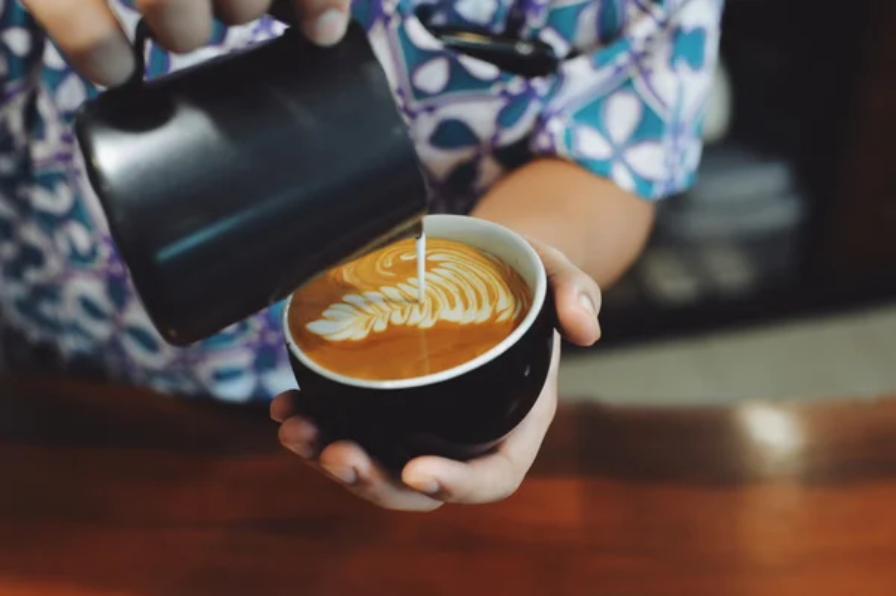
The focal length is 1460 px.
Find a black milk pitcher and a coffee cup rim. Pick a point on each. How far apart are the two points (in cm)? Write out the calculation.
Black milk pitcher: at (248, 175), depth ≈ 51.3 cm
Coffee cup rim: at (469, 363), depth ≈ 55.6 cm
Difference in the image plane ≈ 10.4 cm
Depth difference = 55.6 - 51.3 = 4.3 cm
Straight-line distance = sqrt(difference in the image plane^2 + depth difference^2) = sqrt(10.4^2 + 4.3^2) = 11.3 cm
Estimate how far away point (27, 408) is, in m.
0.785
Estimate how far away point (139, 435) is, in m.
0.769
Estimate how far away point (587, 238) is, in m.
0.757
